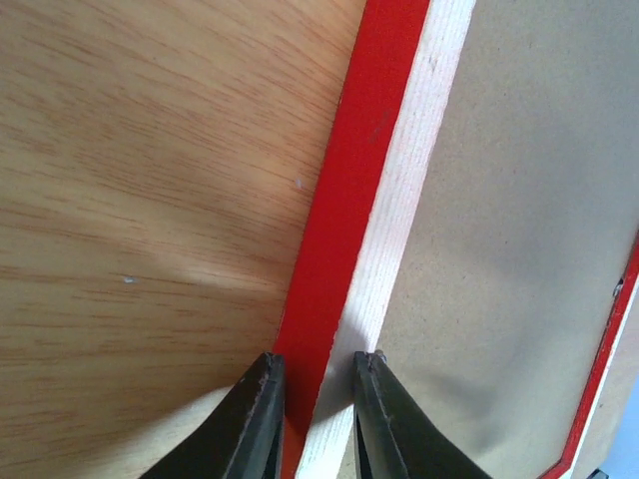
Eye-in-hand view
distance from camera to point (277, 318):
102 mm
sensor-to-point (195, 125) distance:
76 mm
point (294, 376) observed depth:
94 mm
